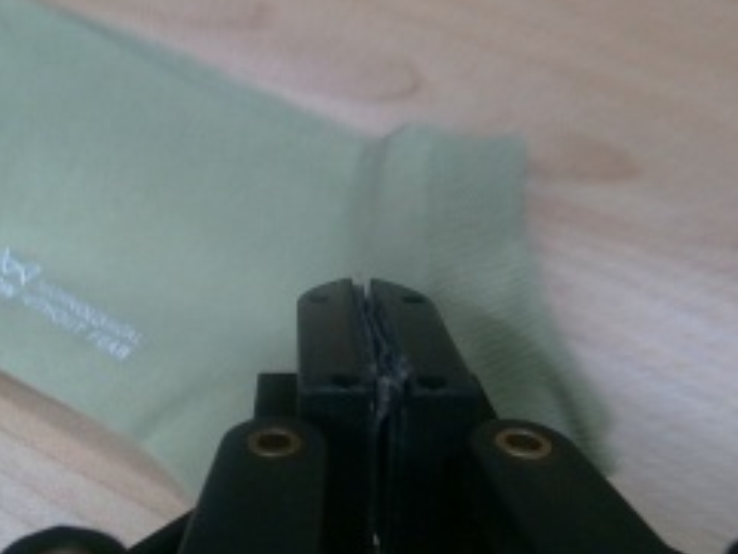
pixel <506, 249> distance from lens: 14 centimeters
pixel <528, 78> distance from lens: 16 centimeters
pixel <4, 347> distance from lens: 14 centimeters
pixel <699, 102> distance from lens: 16 centimeters
pixel <552, 457> distance from lens: 7 centimeters
